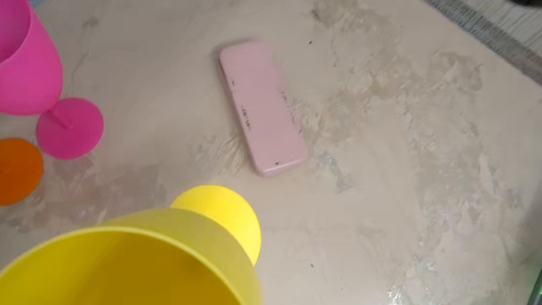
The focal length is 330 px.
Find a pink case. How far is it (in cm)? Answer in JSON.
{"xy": [263, 108], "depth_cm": 39.9}
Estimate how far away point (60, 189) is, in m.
0.373
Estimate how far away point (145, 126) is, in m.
0.407
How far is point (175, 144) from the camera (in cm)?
40.4
